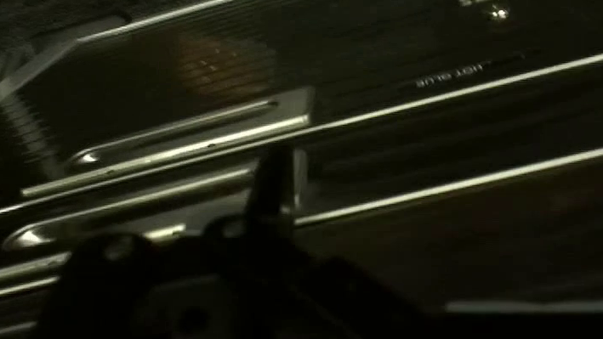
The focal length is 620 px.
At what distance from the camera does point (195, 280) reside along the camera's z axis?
4.52 inches

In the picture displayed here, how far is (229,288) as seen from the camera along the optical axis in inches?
4.39

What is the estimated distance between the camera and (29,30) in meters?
1.146

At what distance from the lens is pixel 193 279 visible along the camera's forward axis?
115mm

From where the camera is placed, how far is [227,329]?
12.1 cm

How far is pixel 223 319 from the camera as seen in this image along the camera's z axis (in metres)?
0.120
